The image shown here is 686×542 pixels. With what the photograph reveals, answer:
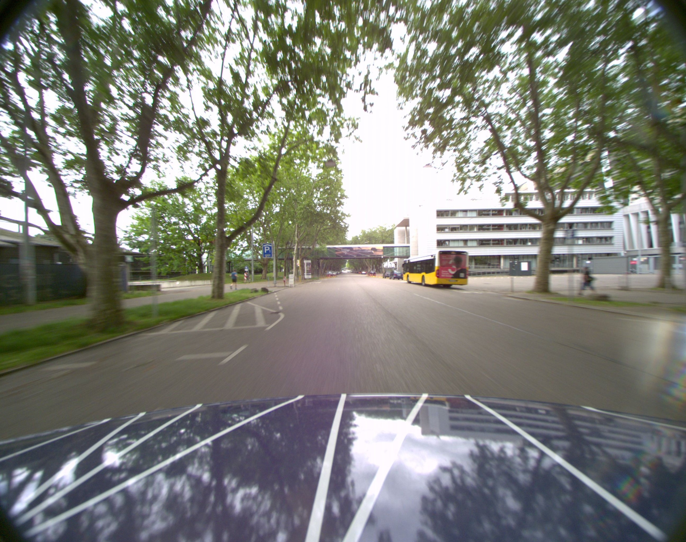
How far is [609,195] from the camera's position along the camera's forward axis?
53.8 feet

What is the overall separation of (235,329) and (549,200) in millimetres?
17460

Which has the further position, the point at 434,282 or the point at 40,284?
the point at 434,282

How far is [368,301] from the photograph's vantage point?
12.6m

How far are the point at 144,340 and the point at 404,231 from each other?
6854cm

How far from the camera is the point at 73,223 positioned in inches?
509

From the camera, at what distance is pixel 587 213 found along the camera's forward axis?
47448 mm

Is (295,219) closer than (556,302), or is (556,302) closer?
(556,302)

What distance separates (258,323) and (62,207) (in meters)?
13.6

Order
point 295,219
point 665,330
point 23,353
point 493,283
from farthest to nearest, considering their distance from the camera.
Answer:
1. point 295,219
2. point 493,283
3. point 665,330
4. point 23,353

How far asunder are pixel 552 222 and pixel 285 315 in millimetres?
14841

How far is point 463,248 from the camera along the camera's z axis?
47.5m

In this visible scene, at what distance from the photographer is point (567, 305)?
1050 cm

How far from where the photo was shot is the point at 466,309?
9.98 metres

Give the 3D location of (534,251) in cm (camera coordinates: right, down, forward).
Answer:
(3740, -431, 4730)

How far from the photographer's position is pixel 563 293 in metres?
15.6

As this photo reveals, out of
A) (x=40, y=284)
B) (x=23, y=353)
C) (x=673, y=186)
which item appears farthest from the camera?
(x=673, y=186)

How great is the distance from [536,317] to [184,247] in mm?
38107

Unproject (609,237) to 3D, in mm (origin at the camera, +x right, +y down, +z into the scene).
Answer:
(54081, -7317, 49093)

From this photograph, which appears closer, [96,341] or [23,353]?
[23,353]

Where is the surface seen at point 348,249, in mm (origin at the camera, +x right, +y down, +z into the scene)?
(1198, -6184, 62716)

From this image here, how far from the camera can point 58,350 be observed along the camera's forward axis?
6.01 m

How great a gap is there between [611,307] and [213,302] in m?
18.3
